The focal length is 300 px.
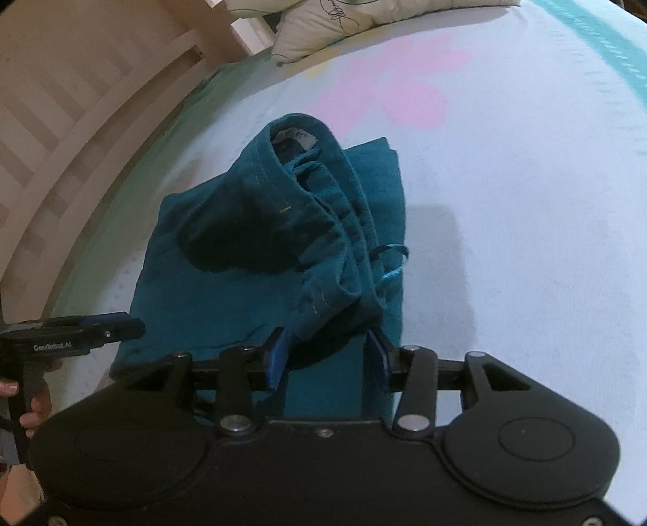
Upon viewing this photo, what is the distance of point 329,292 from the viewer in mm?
132

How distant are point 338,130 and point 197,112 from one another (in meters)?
0.677

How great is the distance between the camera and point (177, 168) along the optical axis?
537 mm

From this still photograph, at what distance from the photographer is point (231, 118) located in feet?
1.736

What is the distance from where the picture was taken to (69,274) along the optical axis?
0.573 metres

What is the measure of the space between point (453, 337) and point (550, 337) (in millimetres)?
53

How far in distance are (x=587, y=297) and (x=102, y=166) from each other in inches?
37.60

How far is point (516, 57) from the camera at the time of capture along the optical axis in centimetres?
22.8

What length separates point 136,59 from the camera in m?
0.664

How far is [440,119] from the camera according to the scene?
0.233 m

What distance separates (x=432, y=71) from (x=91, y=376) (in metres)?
0.614

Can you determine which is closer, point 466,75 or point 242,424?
point 242,424

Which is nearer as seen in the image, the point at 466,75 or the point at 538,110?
the point at 538,110

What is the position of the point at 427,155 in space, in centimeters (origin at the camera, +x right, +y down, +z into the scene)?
(7.8, -9.1, 21.8)

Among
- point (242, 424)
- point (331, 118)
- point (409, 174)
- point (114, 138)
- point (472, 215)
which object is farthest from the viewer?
point (114, 138)

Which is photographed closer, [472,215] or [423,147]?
[472,215]

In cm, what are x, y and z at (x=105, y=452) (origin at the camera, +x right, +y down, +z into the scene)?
(-4.3, 3.5, 3.9)

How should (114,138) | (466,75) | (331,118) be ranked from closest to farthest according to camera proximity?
(466,75)
(331,118)
(114,138)

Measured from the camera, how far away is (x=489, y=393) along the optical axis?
0.063m

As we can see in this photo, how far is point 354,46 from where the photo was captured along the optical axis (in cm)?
44.1

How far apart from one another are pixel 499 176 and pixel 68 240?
0.856 meters

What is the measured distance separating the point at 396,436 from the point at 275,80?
0.663m

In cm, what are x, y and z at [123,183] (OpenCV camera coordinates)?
(-58.2, -25.0, 69.5)
